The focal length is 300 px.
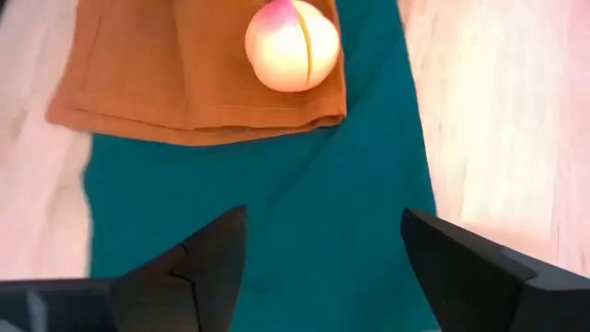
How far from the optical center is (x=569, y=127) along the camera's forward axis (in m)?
0.168

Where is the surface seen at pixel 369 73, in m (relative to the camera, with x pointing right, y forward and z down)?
(0.048, 0.190, -0.061)

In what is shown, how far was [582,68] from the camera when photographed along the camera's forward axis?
6.79 inches

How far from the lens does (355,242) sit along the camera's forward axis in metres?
0.173

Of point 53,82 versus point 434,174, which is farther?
point 53,82

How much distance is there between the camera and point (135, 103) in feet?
0.697

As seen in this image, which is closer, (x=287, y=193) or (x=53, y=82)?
(x=287, y=193)

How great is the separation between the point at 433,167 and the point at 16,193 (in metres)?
0.298

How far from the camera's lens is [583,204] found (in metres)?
0.161

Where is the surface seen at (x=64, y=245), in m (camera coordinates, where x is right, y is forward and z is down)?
(-0.161, 0.209, 0.054)

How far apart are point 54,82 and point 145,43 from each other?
3.42 inches

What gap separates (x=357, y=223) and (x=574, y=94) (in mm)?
146

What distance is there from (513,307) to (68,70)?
0.975 feet

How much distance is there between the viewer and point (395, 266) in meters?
0.168

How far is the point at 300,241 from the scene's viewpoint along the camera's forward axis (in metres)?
0.179

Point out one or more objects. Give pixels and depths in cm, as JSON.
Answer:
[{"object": "round peach-pink toy fruit", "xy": [294, 46], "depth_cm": 15.6}]

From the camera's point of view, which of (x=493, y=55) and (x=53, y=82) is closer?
(x=493, y=55)

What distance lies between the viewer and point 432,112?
0.182 m
